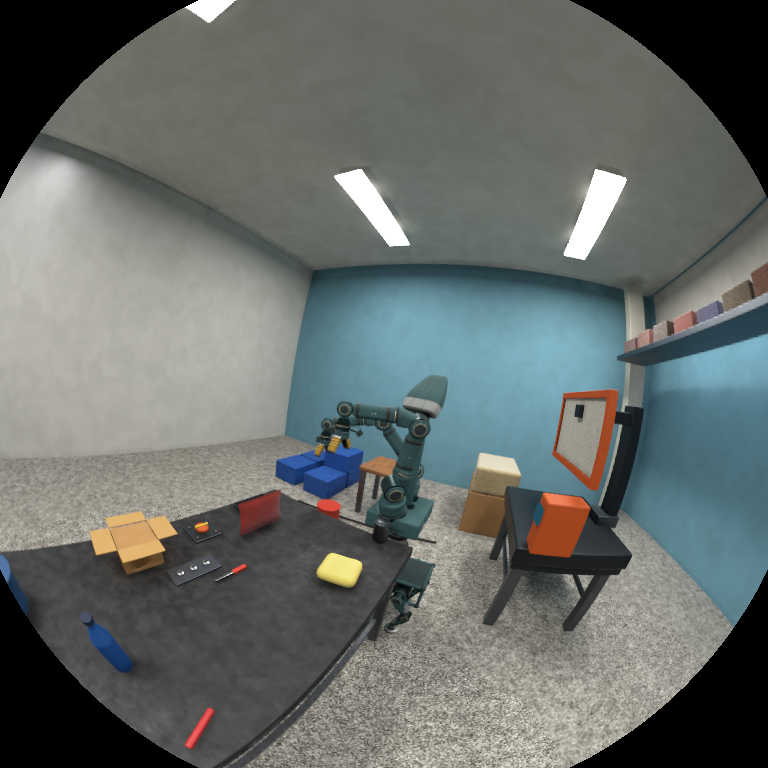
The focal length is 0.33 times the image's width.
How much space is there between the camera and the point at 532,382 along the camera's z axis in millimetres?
3849

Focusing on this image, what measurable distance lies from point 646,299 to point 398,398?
17.951ft

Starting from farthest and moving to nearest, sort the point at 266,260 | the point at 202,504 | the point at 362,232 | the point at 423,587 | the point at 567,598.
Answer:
the point at 266,260, the point at 362,232, the point at 202,504, the point at 567,598, the point at 423,587

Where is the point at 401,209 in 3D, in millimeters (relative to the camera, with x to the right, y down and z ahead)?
(248, -2468, 3055)

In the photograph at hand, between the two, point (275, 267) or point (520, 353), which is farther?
point (275, 267)

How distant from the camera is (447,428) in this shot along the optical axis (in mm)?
4381

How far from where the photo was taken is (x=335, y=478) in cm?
323.2

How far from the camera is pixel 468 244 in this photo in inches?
143.29

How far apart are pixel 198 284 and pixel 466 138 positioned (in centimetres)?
422.6

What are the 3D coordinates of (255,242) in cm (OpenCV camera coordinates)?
(-249.5, -274.7, 403.8)

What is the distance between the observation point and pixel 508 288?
405.5cm

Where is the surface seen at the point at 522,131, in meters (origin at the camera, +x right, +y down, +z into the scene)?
(1.256, -2.289, 1.265)

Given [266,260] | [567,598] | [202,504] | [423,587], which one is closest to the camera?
[423,587]

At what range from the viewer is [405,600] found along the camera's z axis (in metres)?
1.16

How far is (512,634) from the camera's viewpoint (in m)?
1.05

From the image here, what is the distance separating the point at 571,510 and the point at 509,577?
63.9 cm

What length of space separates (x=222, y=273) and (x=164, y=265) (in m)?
1.14

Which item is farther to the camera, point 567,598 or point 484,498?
point 484,498

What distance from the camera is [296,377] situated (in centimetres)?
574.5

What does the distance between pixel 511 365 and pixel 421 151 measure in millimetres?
3481

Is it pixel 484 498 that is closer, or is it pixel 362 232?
pixel 484 498

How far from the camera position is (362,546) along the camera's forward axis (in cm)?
107.0

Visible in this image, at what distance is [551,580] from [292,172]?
544.6cm
